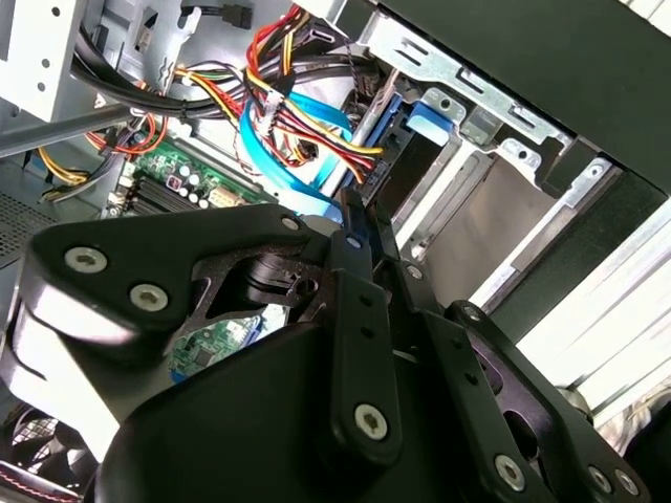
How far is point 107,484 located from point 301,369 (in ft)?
0.12

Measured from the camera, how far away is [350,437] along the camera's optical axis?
60 mm

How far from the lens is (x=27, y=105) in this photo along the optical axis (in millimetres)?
168

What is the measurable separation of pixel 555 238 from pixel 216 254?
0.425 ft

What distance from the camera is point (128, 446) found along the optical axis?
0.05 metres

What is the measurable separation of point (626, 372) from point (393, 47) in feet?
1.31

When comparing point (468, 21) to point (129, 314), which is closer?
point (129, 314)

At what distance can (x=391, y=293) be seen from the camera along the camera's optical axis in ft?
0.39

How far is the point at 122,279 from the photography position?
7.0cm

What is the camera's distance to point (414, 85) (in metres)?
0.15

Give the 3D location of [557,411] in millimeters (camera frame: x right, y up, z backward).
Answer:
(51, -37, -95)

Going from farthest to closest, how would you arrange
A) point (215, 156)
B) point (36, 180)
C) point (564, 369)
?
point (564, 369), point (36, 180), point (215, 156)

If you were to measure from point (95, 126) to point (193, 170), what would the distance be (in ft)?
0.26

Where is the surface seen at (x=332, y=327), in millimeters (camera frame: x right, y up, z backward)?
(0, -16, -83)

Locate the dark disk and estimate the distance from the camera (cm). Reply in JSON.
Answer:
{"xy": [404, 173], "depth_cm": 17.2}

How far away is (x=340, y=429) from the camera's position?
0.201ft

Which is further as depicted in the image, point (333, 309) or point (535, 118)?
point (535, 118)

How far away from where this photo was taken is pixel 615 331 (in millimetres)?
368
